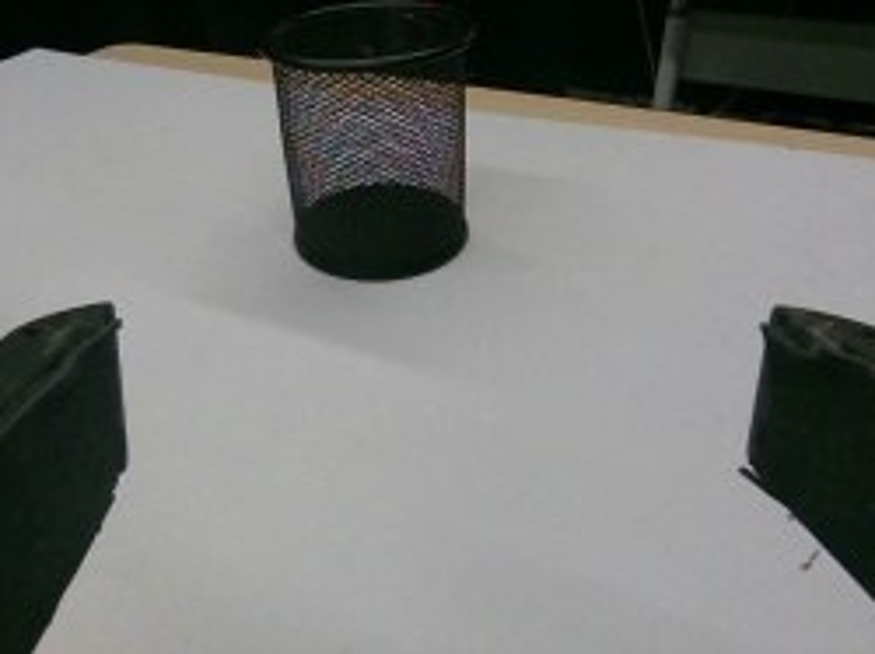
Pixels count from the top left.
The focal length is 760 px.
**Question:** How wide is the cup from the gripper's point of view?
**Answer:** 7.4 centimetres

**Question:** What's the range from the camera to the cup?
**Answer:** 28.4 centimetres

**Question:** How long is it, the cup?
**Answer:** 12.6 centimetres

